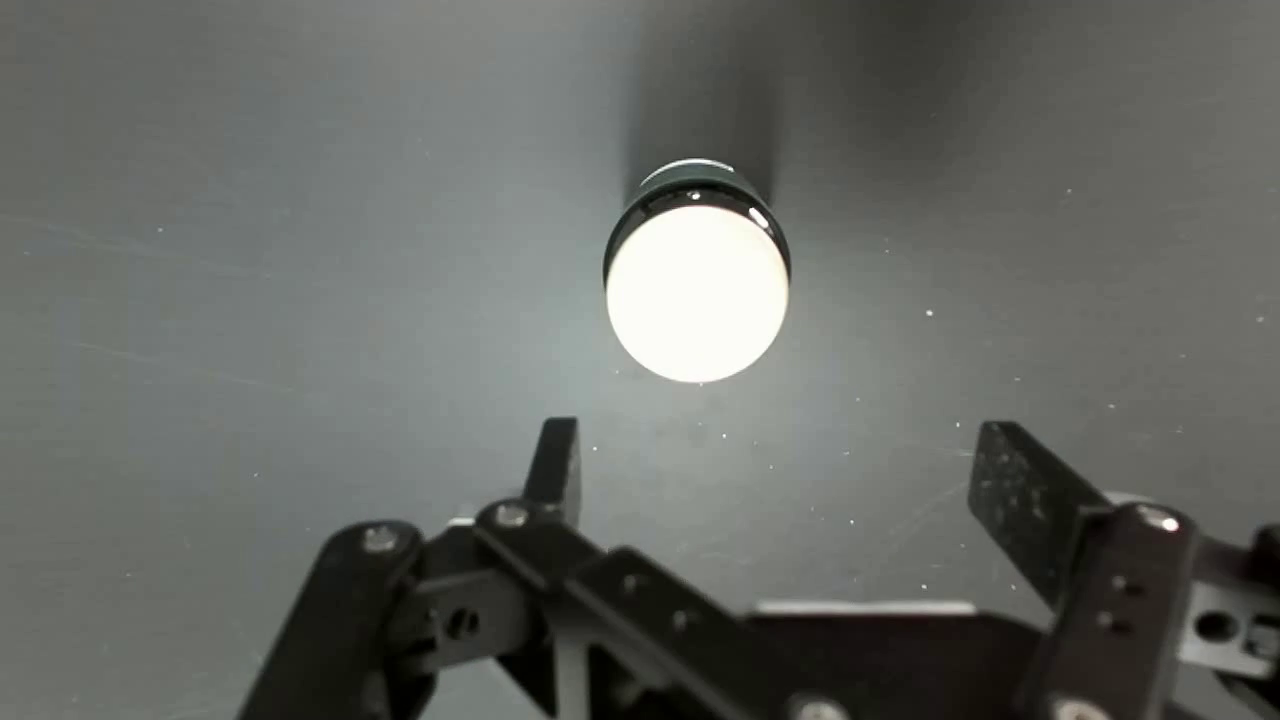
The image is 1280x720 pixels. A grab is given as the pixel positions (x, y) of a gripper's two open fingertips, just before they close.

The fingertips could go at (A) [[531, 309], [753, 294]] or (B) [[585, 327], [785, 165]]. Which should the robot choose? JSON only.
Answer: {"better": "B", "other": "finger_hits_object"}

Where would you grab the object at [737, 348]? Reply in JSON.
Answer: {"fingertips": [[581, 271], [809, 263]]}

